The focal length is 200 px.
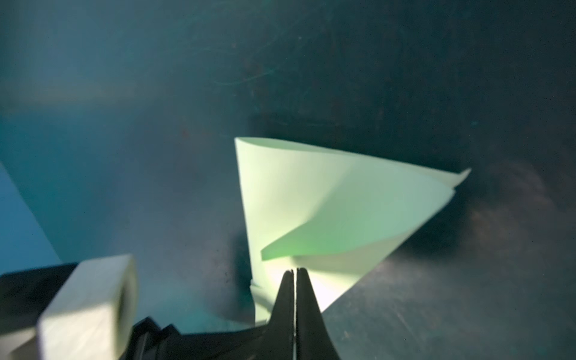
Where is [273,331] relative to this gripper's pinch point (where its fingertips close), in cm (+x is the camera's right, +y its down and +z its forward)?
(-0.4, -0.2, -3.1)

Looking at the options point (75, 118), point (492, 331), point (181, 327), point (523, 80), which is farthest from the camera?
point (181, 327)

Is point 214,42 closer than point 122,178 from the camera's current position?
Yes

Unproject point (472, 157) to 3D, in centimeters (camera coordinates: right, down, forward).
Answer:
(6.3, -0.3, 6.9)

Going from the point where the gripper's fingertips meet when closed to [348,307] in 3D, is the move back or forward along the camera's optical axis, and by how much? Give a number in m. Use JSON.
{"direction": "forward", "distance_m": 0.020}

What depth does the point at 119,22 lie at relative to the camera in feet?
0.43

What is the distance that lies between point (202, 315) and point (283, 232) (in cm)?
16.4

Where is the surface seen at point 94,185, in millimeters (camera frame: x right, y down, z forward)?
(-227, 19, 234)

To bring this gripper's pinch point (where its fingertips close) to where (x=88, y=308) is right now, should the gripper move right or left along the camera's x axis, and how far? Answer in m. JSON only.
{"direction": "left", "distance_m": 0.079}

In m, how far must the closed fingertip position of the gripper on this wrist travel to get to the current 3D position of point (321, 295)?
0.03

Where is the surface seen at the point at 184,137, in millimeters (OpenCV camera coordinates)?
(-71, -19, 135)

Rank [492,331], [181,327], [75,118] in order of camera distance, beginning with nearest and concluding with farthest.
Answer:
[492,331] < [75,118] < [181,327]

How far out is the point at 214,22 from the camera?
0.10m

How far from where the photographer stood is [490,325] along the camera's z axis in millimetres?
83

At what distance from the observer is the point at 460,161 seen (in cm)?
7.1

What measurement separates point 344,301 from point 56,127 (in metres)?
0.34

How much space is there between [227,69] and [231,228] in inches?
3.71

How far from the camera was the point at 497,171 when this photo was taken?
6.7 cm

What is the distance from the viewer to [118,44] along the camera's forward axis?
0.14m

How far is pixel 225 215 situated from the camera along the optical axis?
139mm

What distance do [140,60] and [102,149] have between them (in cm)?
11.6

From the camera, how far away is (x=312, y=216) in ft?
0.33

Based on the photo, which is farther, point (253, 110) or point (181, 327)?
point (181, 327)

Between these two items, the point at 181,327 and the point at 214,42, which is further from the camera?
the point at 181,327

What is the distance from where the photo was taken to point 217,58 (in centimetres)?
10.4

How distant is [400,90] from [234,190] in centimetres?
10.1

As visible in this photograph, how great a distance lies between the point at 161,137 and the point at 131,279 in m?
0.09
